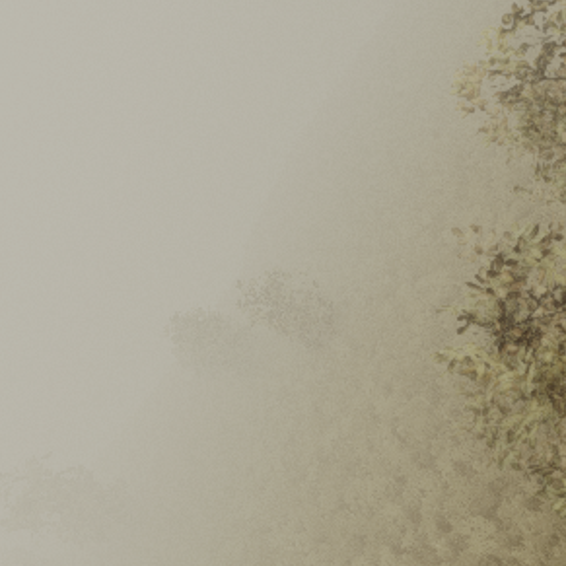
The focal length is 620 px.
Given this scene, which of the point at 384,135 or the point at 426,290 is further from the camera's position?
the point at 384,135

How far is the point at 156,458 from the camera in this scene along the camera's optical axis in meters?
32.7

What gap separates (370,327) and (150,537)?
14685mm

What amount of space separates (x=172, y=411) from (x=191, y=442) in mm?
9907

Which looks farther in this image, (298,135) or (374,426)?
(298,135)

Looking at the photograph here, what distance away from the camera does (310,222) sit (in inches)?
1204

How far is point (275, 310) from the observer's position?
773 inches

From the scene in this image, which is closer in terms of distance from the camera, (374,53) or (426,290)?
(426,290)

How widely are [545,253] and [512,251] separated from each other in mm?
403

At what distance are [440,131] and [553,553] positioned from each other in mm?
15897

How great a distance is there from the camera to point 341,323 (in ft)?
66.6

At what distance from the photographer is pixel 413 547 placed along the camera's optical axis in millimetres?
11820

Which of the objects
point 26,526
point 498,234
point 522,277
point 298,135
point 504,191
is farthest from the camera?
point 298,135

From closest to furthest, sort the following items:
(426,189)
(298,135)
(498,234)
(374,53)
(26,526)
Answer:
(498,234) → (426,189) → (26,526) → (374,53) → (298,135)

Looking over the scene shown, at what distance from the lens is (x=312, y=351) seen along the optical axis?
21526 mm

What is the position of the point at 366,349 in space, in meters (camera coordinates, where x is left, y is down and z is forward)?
(-2.09, 1.72, 17.68)

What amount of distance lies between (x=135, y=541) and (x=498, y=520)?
22.0 metres

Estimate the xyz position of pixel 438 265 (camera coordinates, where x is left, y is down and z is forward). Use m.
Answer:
(-3.66, -0.50, 16.35)

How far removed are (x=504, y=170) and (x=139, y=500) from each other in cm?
2413

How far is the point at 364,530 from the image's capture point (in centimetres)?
1318
